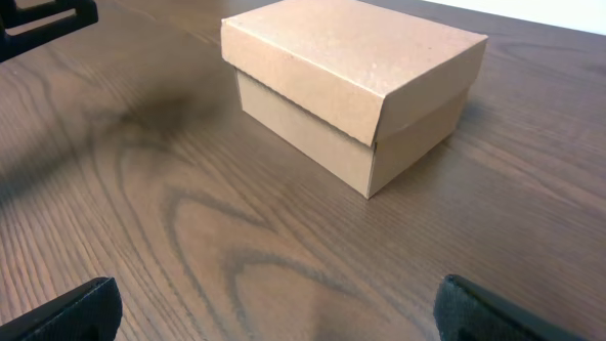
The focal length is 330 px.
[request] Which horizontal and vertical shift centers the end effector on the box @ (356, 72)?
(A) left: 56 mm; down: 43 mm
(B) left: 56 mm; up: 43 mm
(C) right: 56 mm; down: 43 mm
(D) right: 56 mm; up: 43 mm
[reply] (D)
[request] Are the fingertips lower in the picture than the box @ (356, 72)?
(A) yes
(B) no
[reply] (A)
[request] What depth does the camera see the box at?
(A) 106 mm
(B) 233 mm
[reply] (B)
